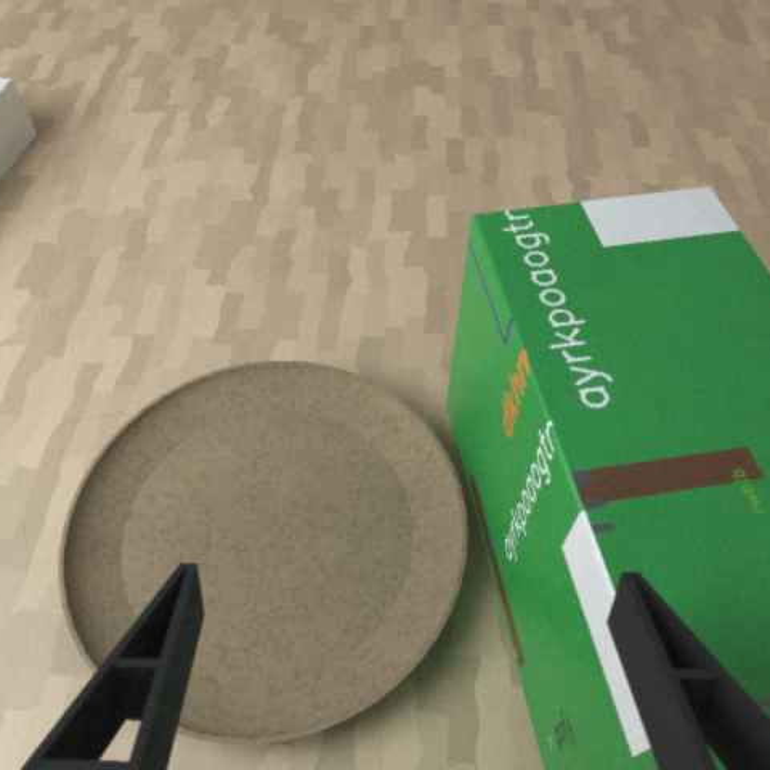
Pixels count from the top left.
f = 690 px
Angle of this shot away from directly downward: 36 deg
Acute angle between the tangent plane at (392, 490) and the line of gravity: 90 deg
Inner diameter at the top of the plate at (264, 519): 14.8 cm
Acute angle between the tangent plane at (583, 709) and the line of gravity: 0 deg
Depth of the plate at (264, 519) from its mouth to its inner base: 1.0 cm
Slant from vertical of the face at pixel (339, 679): 69 deg
